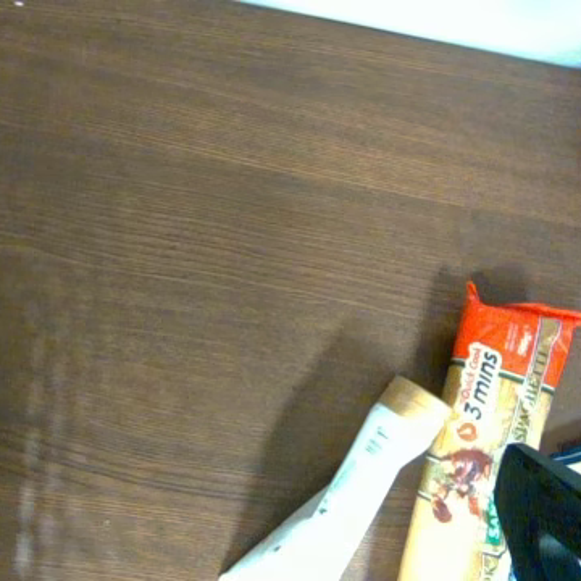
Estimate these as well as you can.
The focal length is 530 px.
left/right distance from the fingertips to the tube at <307, 549>

4.7 centimeters right

How far into the scene is the tube at <307, 549>, counting from the camera?

~37.7 centimeters

